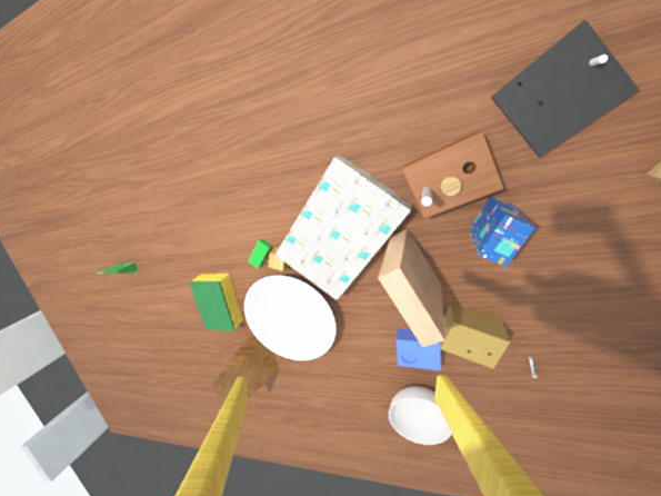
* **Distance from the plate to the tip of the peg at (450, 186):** 1 cm
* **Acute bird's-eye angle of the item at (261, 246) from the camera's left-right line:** 59°
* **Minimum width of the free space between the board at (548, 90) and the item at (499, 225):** 6 cm
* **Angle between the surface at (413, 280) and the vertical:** 1°
